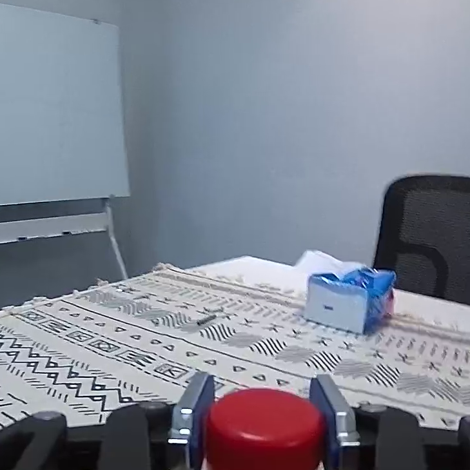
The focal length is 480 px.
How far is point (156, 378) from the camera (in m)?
0.525
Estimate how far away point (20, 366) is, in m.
0.512
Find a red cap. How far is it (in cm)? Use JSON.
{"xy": [263, 436], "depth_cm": 10.9}
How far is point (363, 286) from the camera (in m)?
0.732
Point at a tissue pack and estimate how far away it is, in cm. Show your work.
Position in the image: (352, 302)
Edges: (346, 330), (353, 270)
Apparent span = √((353 − 346)² + (330 − 270)²) = 60 px
Real span ≈ 9.3 cm
Distance from the camera = focal length × real span / apparent span = 480 × 9.3 / 60 = 74.4 cm
